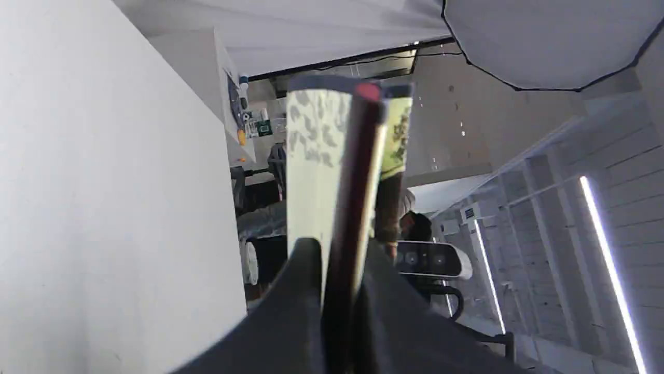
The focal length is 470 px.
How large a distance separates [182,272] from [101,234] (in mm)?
171

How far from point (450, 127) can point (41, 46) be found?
5.54m

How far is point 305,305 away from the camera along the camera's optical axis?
83mm

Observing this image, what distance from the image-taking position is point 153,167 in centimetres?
48.4

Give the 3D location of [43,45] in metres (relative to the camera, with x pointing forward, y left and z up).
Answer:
(0.323, 0.194, 0.078)

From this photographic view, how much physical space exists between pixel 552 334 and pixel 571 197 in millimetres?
1489

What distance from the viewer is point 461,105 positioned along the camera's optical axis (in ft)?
18.05

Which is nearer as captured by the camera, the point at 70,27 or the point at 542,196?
the point at 70,27

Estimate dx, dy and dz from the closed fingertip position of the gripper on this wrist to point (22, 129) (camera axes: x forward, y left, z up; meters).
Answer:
(0.163, 0.186, 0.048)

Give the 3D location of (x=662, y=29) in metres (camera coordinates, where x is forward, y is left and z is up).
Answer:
(1.978, -1.415, 0.549)

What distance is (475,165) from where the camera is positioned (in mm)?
5402

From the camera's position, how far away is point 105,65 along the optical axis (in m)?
0.41

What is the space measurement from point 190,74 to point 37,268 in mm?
1426

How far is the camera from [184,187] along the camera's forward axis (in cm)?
56.9

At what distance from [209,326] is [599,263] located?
4.18m

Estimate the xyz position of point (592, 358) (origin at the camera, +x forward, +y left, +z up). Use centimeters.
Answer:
(405.9, -229.6, -171.2)

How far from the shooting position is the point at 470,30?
2.09 meters

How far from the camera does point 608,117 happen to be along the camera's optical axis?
3671mm

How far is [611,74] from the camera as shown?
1.94m

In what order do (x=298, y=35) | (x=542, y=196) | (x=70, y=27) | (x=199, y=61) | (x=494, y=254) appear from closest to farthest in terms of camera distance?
(x=70, y=27) < (x=199, y=61) < (x=298, y=35) < (x=542, y=196) < (x=494, y=254)

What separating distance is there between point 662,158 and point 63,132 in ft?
12.51

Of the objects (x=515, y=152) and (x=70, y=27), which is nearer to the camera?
(x=70, y=27)

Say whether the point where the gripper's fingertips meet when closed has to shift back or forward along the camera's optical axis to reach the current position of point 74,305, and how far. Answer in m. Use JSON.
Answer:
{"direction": "forward", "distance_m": 0.184}

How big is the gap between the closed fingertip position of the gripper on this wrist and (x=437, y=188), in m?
5.65

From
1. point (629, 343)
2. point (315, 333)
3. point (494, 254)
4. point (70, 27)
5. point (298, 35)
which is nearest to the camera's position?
point (315, 333)

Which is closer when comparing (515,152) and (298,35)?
(298,35)

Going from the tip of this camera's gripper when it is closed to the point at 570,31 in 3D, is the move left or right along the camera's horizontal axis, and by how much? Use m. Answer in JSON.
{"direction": "right", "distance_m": 1.030}
